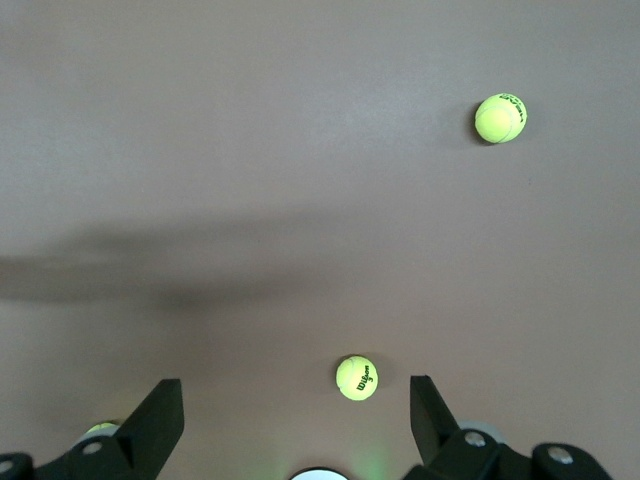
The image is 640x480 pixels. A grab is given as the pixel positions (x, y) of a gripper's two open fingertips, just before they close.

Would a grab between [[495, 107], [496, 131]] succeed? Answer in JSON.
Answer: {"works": false, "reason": "too_narrow"}

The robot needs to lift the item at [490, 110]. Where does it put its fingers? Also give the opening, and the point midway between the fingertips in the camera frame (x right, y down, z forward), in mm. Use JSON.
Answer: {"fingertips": [[494, 88], [500, 149]], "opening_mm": 87, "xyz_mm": [252, -176, 556]}

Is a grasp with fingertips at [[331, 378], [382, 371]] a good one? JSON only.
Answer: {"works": true}

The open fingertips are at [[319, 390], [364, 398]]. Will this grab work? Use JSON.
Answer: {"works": false, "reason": "slips"}

